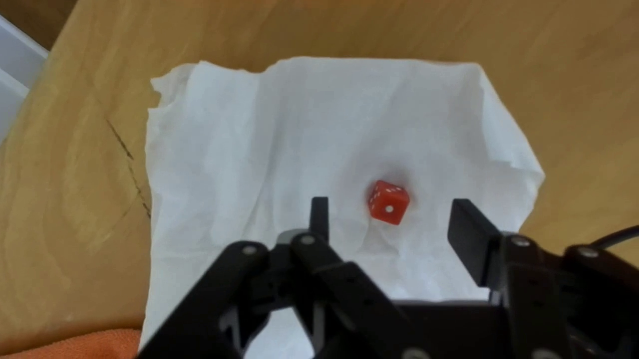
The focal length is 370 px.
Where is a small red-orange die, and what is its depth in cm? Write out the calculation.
Pixel: (388, 202)
Edge pixels: (369, 196), (406, 209)
Size in the image = sqrt((406 - 369)**2 + (209 - 196)**2) = 39 px
True size ~ 1.9 cm
Distance = focal length * true size / size in the image = 370 * 1.9 / 39 = 18.0 cm
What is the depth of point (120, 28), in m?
0.162
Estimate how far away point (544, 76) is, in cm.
16.8
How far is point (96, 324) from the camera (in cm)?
22.4
